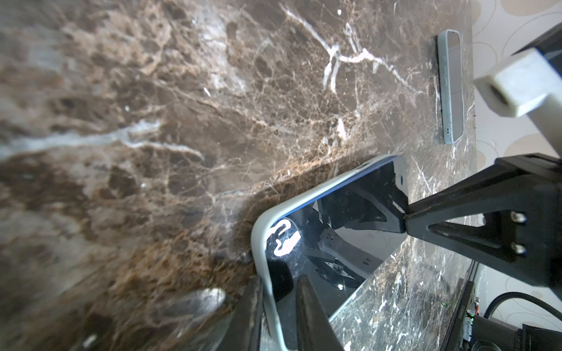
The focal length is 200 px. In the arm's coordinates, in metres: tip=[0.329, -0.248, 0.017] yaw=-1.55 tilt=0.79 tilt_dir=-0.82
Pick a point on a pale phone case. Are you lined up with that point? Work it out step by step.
Pale phone case: pixel (258, 243)
Spot straight below the gripper: (276, 288)
Error right in the image ≈ -0.009 m
Error up in the image ≈ 0.022 m
Image right, in the arm's axes = (cos(yaw), sin(yaw)) = (cos(-1.55), sin(-1.55)) = (0.021, -1.000)
Image up, in the arm's axes = (-sin(yaw), cos(yaw)) = (1.000, 0.021)
Move = error right × image right + error up × image up = -0.009 × (0.021, -1.000) + 0.022 × (1.000, 0.021) = (0.022, 0.009) m
New position = tip + move = (0.329, -0.248) + (0.022, 0.009) = (0.351, -0.239) m
Distance to move = √(0.022² + 0.009²) = 0.024 m
Lined up (within 0.02 m)? 0.024 ≥ 0.02, so no
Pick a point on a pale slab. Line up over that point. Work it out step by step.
Pale slab: pixel (451, 88)
Spot straight below the gripper: (276, 288)
Error right in the image ≈ 0.317 m
Error up in the image ≈ 0.173 m
Image right, in the arm's axes = (cos(yaw), sin(yaw)) = (cos(-1.55), sin(-1.55)) = (0.021, -1.000)
Image up, in the arm's axes = (-sin(yaw), cos(yaw)) = (1.000, 0.021)
Move = error right × image right + error up × image up = 0.317 × (0.021, -1.000) + 0.173 × (1.000, 0.021) = (0.180, -0.313) m
New position = tip + move = (0.329, -0.248) + (0.180, -0.313) = (0.509, -0.561) m
Distance to move = √(0.180² + (-0.313)²) = 0.361 m
Lined up already (within 0.02 m)? 0.361 ≥ 0.02, so no
